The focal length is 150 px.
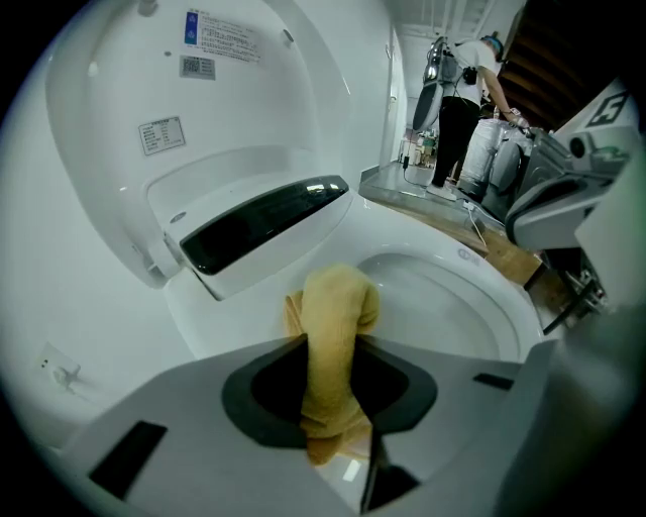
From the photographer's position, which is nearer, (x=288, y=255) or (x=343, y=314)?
(x=343, y=314)

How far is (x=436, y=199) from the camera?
102.9cm

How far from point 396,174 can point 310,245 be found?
2063 mm

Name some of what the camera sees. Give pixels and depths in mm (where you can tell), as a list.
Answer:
- seat (504,304)
- panel (263,216): 146 mm
- yellow cloth (339,314): 88 mm

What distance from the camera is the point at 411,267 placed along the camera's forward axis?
277 mm

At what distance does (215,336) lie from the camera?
9.3 cm

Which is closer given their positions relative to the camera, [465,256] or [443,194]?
[465,256]

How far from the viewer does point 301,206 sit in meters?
0.18

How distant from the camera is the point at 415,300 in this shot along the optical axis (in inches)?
12.06

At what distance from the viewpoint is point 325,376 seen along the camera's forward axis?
2.89 inches

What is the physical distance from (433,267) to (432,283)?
1.89 inches

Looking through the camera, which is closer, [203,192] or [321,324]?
[321,324]

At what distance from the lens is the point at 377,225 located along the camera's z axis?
269 mm

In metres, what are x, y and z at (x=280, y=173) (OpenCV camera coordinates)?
(-0.069, -0.140, 0.222)

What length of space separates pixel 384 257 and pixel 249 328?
240mm

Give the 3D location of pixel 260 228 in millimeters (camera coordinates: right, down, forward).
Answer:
(-60, -30, 140)

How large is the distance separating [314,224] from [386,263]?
0.17 meters

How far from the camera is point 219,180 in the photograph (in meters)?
0.16
